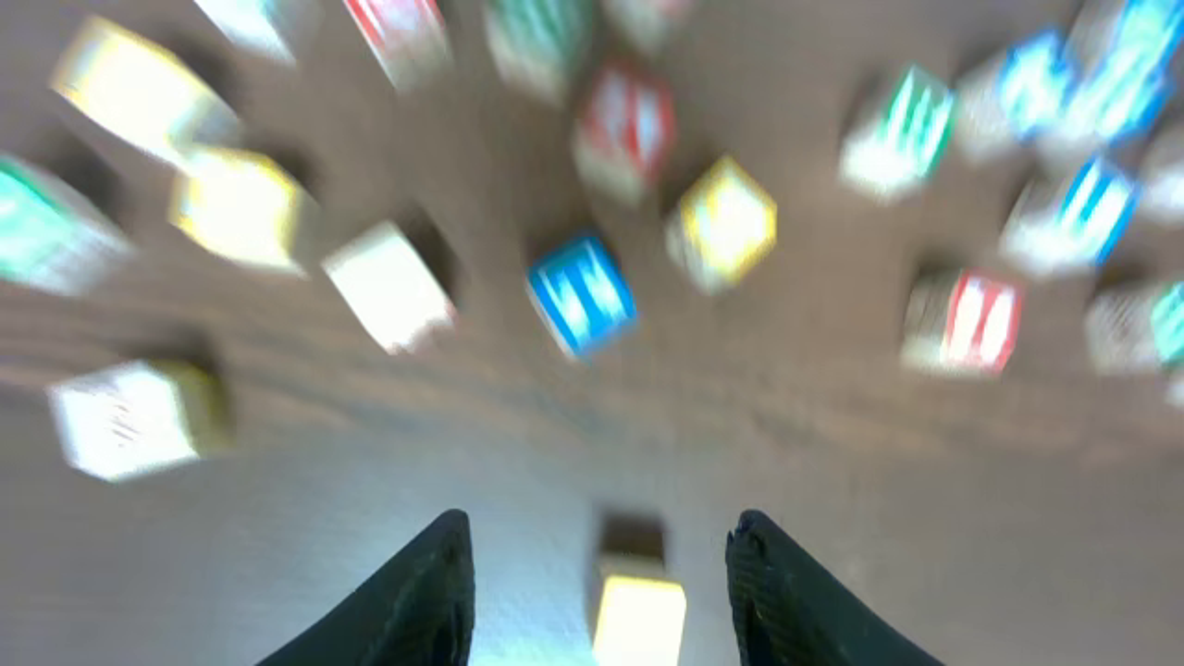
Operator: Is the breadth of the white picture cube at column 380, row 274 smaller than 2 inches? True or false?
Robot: True
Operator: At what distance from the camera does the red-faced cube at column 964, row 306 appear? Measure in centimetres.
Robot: Somewhere near 24.6 centimetres.
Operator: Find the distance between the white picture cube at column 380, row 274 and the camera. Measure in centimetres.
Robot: Close to 21.4 centimetres.
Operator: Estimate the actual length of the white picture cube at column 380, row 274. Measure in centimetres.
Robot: It measures roughly 5.0 centimetres.
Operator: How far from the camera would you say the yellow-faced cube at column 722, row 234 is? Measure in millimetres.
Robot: About 233 millimetres.
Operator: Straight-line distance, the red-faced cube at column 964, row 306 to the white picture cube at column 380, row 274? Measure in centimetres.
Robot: Looks like 23.1 centimetres.
